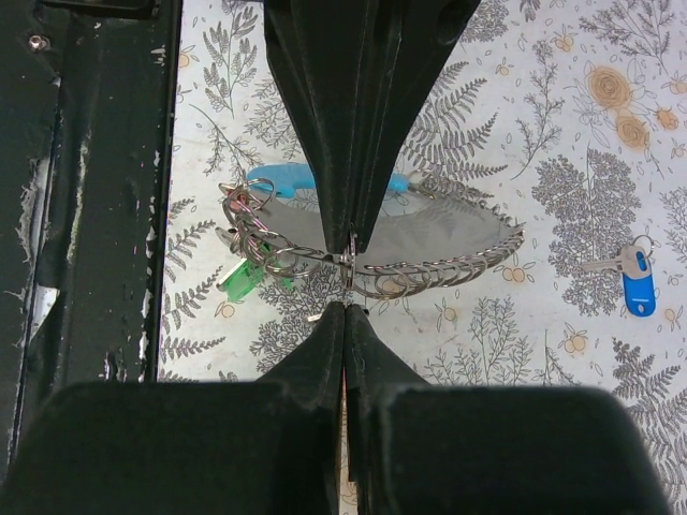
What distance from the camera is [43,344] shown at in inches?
8.90

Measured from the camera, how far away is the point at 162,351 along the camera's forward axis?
0.779 feet

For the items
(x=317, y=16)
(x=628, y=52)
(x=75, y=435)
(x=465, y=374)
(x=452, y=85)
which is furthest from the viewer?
(x=628, y=52)

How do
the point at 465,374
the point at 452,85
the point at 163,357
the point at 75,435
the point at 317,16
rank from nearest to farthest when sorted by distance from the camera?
the point at 75,435, the point at 317,16, the point at 163,357, the point at 465,374, the point at 452,85

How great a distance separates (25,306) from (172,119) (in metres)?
0.139

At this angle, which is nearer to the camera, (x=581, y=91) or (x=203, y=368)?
(x=203, y=368)

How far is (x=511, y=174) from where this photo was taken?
0.993 feet

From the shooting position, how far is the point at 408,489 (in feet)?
0.097

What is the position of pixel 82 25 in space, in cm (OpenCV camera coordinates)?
(-17.4, -15.6, 27.3)

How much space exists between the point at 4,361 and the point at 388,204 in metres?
0.235

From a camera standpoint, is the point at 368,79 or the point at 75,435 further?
the point at 368,79

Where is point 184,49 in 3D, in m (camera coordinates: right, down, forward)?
(-0.111, -0.144, 0.283)

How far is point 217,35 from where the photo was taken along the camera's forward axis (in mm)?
289

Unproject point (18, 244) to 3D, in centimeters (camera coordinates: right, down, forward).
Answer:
(-18.5, -1.0, 23.3)

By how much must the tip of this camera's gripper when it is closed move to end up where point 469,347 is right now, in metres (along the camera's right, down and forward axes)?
(0.079, 0.036, 0.119)

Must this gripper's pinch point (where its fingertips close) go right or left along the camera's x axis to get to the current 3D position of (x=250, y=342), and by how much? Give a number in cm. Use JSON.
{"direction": "left", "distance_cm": 5.6}

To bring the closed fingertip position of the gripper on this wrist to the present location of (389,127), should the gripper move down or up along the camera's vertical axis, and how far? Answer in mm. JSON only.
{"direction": "up", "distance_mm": 56}

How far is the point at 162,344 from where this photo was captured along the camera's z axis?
23.8 centimetres

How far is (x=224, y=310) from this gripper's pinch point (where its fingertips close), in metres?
0.123

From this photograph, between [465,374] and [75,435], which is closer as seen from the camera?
[75,435]

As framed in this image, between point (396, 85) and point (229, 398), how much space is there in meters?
0.095

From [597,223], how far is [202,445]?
33.8cm

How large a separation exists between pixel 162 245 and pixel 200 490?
245 mm

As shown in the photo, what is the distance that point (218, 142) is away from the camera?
27.2cm

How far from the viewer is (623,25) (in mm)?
356

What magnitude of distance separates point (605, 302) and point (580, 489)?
12.20 inches

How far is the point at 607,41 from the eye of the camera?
0.348 metres
